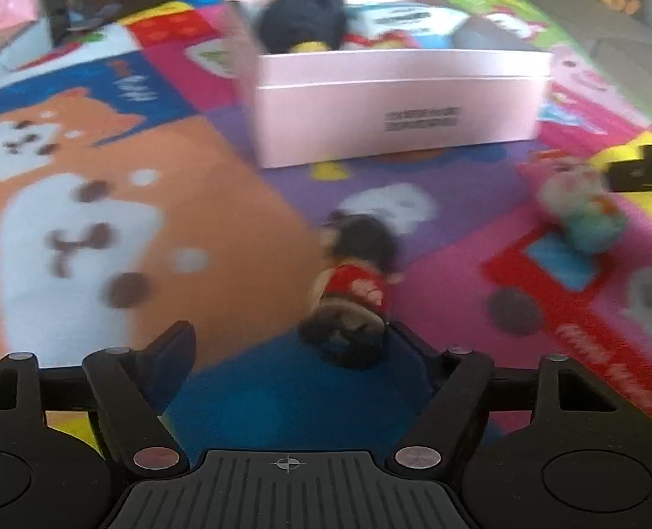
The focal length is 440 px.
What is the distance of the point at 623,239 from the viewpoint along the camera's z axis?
8.88 inches

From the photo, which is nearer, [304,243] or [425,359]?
[425,359]

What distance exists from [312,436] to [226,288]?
77 millimetres

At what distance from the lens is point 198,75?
353mm

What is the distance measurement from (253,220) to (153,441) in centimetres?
16.7

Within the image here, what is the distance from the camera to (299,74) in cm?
21.6

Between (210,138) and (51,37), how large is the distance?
239.8 cm

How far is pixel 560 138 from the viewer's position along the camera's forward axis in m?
0.303

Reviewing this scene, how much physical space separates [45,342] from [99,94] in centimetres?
25.9

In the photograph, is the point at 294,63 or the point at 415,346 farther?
the point at 294,63

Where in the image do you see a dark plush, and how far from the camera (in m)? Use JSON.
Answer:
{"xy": [301, 19], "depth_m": 0.312}

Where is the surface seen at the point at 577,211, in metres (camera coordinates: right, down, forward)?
(0.131, -0.024, 0.203)

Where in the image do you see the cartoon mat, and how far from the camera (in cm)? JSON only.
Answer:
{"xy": [60, 199], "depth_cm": 22.8}

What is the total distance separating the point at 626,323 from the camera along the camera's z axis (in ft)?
0.596

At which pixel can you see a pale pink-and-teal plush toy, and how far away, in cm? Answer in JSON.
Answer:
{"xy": [578, 208], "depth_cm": 20.3}

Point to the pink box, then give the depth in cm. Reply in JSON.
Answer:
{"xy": [398, 110], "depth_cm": 24.8}

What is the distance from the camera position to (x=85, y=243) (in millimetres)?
205

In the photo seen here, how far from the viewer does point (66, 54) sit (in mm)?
393

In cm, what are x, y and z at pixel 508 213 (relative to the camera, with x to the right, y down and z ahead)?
(10.4, -2.7, 23.6)

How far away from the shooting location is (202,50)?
403 mm

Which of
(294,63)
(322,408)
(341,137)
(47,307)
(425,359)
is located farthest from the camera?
(341,137)
